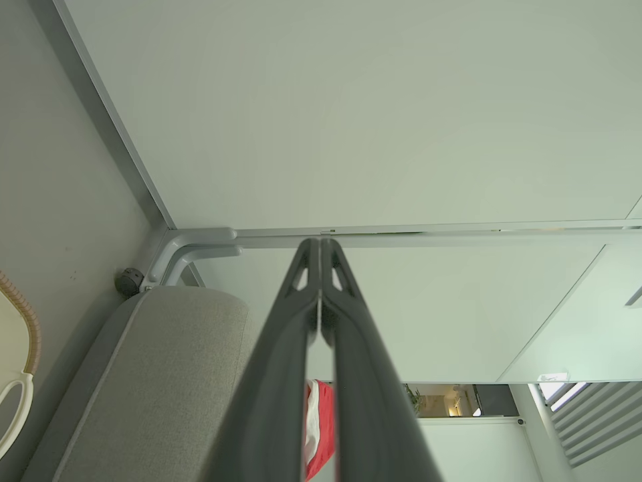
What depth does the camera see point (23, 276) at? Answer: 495 mm.
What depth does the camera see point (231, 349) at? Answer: 587 mm.
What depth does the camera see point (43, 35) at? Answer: 523 mm.
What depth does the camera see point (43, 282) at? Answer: 535 mm.
